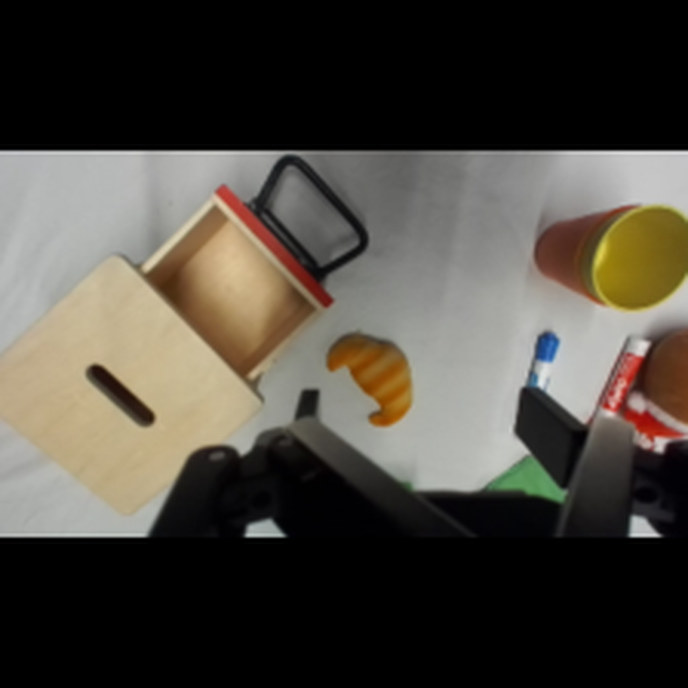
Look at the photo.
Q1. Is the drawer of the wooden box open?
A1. Yes, it's pulled open.

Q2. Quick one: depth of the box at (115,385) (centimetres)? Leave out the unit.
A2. 29.8

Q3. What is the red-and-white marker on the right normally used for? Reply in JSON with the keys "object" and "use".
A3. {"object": "marker", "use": "writing or drawing"}

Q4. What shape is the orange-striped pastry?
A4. A curved crescent

